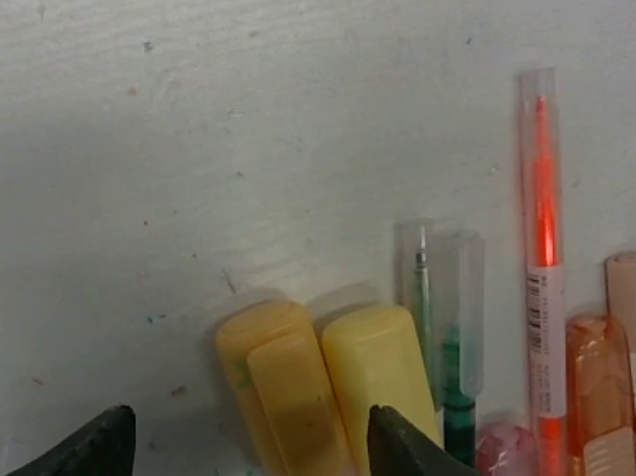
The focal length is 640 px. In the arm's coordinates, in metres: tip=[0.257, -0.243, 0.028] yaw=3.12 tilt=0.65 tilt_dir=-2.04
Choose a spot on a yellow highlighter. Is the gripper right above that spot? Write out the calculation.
Yellow highlighter: pixel (373, 357)
Where the gripper would land: (254, 412)
Error right in the picture: about 0.029 m
Error up in the picture: about 0.013 m
Picture right, in the arm's axes = (cos(yaw), sin(yaw)) = (cos(3.12), sin(3.12)) = (-1.000, 0.022)
Picture up, in the arm's axes = (-sin(yaw), cos(yaw)) = (-0.022, -1.000)
Move = error right * picture right + error up * picture up = 0.029 * (-1.000, 0.022) + 0.013 * (-0.022, -1.000) = (-0.029, -0.012) m
New position = tip + move = (0.257, -0.243) + (-0.029, -0.012) = (0.228, -0.255) m
Distance to move = sqrt((-0.029)^2 + (-0.012)^2) = 0.031 m
Lined up (within 0.02 m)? 0.031 >= 0.02, so no
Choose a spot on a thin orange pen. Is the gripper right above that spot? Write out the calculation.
Thin orange pen: pixel (540, 161)
Where the gripper would land: (254, 412)
Error right in the picture: about 0.082 m
Error up in the picture: about 0.058 m
Picture right, in the arm's axes = (cos(yaw), sin(yaw)) = (cos(3.12), sin(3.12)) = (-1.000, 0.022)
Picture up, in the arm's axes = (-sin(yaw), cos(yaw)) = (-0.022, -1.000)
Move = error right * picture right + error up * picture up = 0.082 * (-1.000, 0.022) + 0.058 * (-0.022, -1.000) = (-0.083, -0.056) m
New position = tip + move = (0.257, -0.243) + (-0.083, -0.056) = (0.174, -0.299) m
Distance to move = sqrt((-0.083)^2 + (-0.056)^2) = 0.100 m
Lined up (within 0.02 m)? 0.100 >= 0.02, so no
